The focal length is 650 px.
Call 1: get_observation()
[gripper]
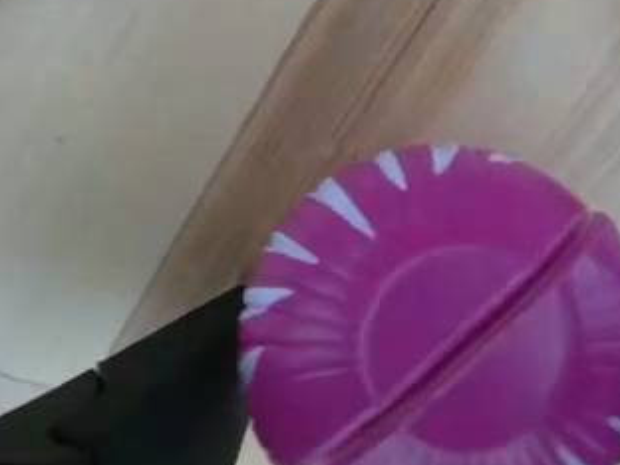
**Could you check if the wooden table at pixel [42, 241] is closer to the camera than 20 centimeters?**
yes

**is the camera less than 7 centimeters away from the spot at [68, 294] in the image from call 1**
no

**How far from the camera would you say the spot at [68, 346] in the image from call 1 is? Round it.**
around 11 centimeters

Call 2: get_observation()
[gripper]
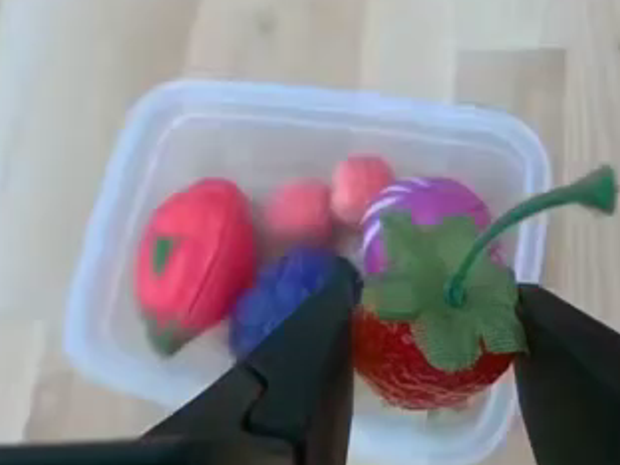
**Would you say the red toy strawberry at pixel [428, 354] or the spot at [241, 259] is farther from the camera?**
the spot at [241, 259]

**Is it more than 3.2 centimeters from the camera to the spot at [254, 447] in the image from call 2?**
yes

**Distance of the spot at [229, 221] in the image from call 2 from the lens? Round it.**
around 26 centimeters

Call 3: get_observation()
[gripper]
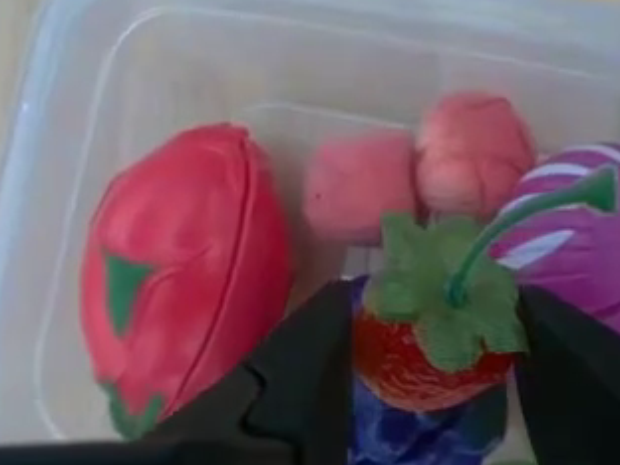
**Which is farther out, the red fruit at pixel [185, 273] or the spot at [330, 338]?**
the red fruit at pixel [185, 273]

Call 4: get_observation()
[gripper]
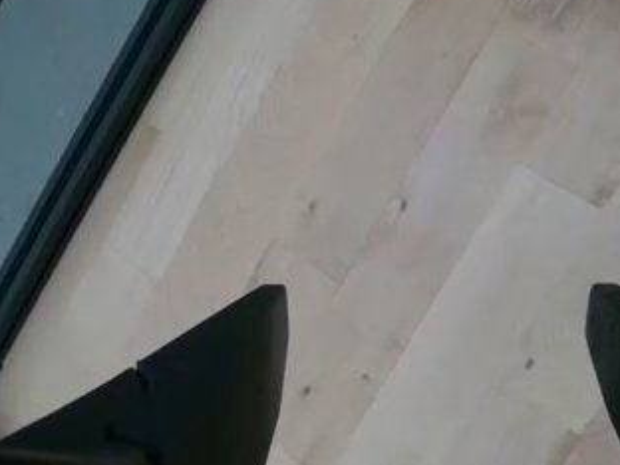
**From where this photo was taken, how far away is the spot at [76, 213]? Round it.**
around 40 centimeters

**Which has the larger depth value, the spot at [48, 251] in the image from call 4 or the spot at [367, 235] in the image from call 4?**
the spot at [48, 251] in the image from call 4

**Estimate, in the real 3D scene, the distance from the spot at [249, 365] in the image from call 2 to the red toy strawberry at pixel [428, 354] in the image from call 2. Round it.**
around 3 centimeters

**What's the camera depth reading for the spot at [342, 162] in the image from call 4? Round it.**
around 35 centimeters

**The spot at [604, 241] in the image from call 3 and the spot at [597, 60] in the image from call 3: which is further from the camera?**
the spot at [597, 60] in the image from call 3

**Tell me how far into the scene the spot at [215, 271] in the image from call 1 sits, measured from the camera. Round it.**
around 10 centimeters

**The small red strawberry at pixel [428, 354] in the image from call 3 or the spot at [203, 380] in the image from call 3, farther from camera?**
the spot at [203, 380] in the image from call 3

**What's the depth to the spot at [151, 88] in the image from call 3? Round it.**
around 19 centimeters

